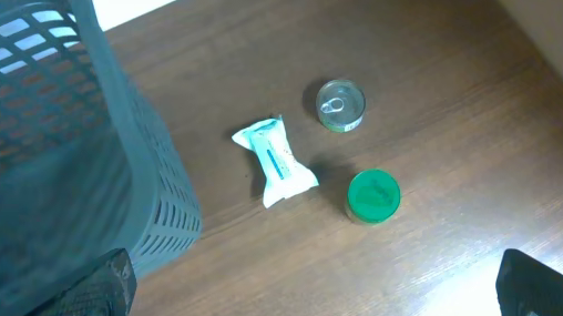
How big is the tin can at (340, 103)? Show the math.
True span ≈ 7.9 cm
Edge pixels: (340, 80), (340, 131)
Span in pixels = 131 − 80 = 51 px
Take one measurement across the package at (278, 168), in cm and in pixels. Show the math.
True span ≈ 12.3 cm
Edge pixels: (257, 122), (291, 195)
Span in pixels = √((291 − 257)² + (195 − 122)²) = 81 px
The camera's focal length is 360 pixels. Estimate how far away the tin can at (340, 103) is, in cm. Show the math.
Distance = focal length × true span / span in pixels = 360 × 7.9 / 51 = 55.8 cm
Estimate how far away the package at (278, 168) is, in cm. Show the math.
Distance = focal length × true span / span in pixels = 360 × 12.3 / 81 = 54.7 cm
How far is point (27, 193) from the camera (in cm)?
51.5
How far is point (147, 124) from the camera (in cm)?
40.1
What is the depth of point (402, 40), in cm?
61.5
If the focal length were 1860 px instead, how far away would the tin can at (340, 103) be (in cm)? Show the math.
Distance = focal length × true span / span in pixels = 1860 × 7.9 / 51 = 288.1 cm
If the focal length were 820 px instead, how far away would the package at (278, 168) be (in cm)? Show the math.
Distance = focal length × true span / span in pixels = 820 × 12.3 / 81 = 124.5 cm
